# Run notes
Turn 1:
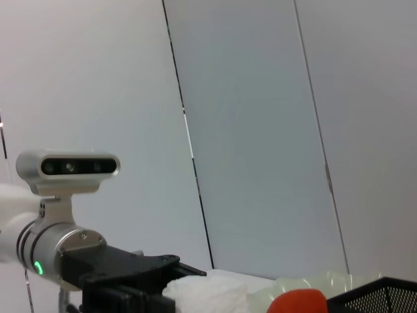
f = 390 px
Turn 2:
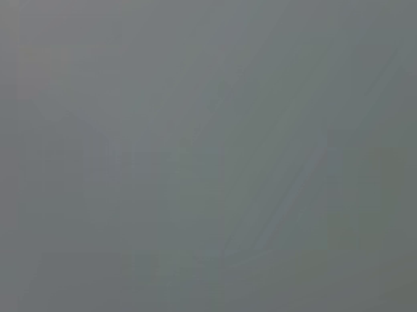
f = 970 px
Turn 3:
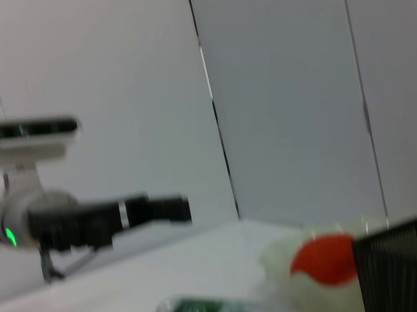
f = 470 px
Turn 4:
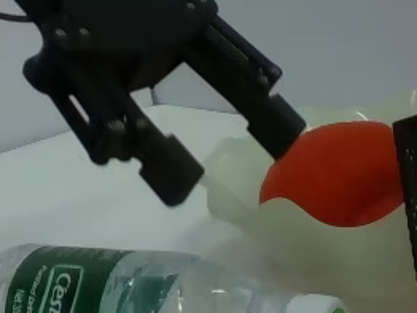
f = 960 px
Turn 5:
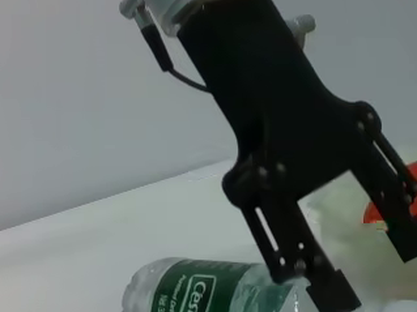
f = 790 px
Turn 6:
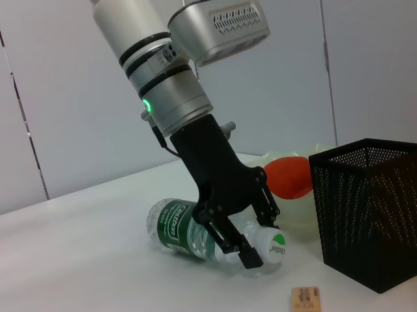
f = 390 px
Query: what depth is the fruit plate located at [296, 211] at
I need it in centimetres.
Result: Roughly 43.7 cm.
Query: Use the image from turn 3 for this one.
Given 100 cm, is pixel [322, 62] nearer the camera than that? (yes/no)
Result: Yes.
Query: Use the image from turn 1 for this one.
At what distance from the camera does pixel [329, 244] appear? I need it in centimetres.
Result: Roughly 66.8 cm.
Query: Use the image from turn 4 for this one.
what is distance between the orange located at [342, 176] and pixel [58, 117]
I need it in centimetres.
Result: Roughly 51.9 cm.
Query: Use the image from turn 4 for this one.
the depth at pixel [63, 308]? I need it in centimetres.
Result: Roughly 39.2 cm.
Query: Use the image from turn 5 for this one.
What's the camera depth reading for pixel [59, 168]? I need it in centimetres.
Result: Roughly 92.4 cm.
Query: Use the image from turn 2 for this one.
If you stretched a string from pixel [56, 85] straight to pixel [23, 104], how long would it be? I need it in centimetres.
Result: Roughly 2.6 cm.
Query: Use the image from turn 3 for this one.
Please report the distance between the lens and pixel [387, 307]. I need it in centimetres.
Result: Roughly 35.2 cm.
